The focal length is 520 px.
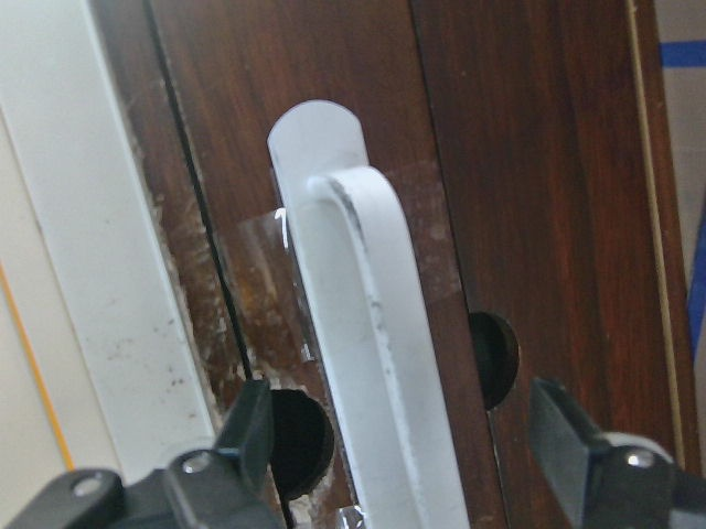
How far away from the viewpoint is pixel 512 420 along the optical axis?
0.655 feet

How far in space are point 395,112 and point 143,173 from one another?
0.079 metres

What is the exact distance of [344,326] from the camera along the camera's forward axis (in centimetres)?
15.9

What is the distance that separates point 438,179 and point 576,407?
8.6 centimetres

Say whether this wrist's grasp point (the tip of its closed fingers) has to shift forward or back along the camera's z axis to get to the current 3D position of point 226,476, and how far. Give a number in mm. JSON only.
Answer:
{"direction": "back", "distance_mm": 62}

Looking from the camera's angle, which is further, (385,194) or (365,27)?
(365,27)

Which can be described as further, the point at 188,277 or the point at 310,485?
the point at 310,485

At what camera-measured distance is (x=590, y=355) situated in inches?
8.35

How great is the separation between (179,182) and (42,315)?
51mm

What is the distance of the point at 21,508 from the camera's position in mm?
140

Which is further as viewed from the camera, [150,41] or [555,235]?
[555,235]

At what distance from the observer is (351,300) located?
15.8cm

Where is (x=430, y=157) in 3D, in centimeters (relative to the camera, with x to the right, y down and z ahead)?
(2.3, -3.6, 17.5)

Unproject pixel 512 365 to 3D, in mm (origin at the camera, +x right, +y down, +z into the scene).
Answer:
(58, 39, 197)

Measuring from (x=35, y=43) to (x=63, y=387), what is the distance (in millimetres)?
91

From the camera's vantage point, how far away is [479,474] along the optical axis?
0.195 metres

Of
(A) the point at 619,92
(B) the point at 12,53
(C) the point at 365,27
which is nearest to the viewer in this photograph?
(B) the point at 12,53

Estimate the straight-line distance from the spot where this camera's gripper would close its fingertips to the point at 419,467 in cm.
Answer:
2.5

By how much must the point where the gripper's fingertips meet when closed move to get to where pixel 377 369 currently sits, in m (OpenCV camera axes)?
(-0.006, -0.005, 0.003)

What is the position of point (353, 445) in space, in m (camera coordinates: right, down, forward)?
(-0.003, 0.059, 0.165)

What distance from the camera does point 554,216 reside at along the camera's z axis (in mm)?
198

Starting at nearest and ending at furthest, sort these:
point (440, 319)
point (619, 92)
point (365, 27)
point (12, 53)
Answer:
point (12, 53) < point (365, 27) < point (440, 319) < point (619, 92)

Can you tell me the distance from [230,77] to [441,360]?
0.380ft

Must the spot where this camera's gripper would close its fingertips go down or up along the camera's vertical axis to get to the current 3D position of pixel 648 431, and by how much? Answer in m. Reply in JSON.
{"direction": "down", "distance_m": 0.037}

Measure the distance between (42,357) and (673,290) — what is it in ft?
0.785

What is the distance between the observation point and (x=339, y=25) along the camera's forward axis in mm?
157

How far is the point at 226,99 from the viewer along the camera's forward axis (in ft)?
0.481
